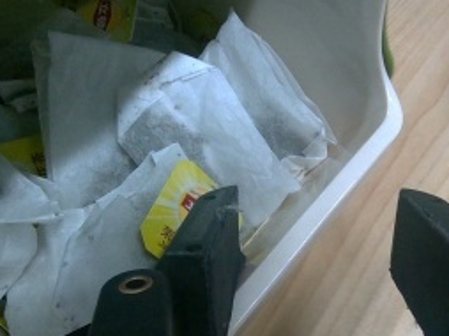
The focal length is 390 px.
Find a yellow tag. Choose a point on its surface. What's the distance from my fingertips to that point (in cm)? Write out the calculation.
Where the fingertips would meet: pixel (315, 232), depth ≈ 11.4 cm
Yellow tag: pixel (188, 184), depth ≈ 11.5 cm
Forward = object depth - fingertip depth = 11.5 - 11.4 = 0.1 cm
Right of the fingertips ≈ -3.8 cm
Down from the fingertips ≈ -1.4 cm
Distance = sqrt(forward^2 + right^2 + down^2) = sqrt(0.1^2 + (-3.8)^2 + (-1.4)^2) = 4.1 cm
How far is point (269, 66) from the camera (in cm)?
13.4
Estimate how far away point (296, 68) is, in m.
0.14
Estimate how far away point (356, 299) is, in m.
0.16
